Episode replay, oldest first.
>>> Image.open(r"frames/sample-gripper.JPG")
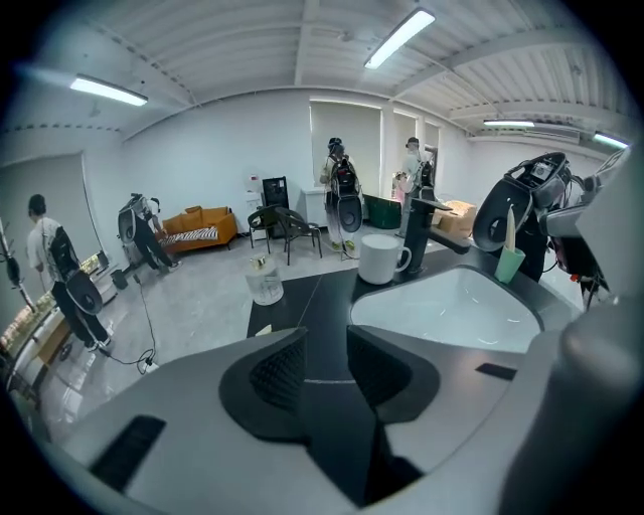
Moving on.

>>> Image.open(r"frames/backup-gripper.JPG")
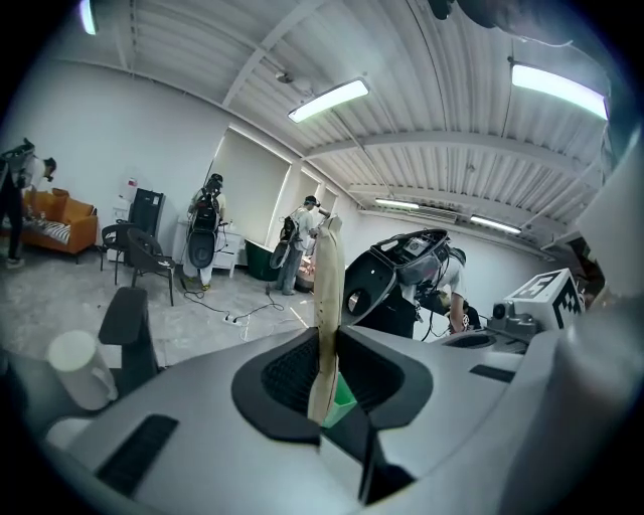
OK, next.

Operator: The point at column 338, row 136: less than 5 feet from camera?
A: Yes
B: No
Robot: B: No
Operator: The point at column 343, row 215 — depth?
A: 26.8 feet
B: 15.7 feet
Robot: B: 15.7 feet
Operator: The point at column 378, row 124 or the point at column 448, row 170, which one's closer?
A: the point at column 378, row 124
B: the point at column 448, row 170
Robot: A: the point at column 378, row 124
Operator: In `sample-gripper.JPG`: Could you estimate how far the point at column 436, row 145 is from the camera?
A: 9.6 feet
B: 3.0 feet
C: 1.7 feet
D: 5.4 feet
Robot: A: 9.6 feet
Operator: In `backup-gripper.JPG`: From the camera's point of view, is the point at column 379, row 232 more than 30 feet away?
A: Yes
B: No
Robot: B: No
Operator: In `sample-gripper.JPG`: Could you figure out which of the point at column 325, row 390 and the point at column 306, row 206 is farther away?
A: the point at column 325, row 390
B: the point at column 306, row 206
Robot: B: the point at column 306, row 206
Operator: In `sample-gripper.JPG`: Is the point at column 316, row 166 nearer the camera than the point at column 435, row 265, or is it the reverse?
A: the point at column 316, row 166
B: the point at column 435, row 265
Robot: B: the point at column 435, row 265
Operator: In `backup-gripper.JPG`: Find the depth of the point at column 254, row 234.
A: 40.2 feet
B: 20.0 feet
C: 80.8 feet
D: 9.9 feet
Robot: D: 9.9 feet
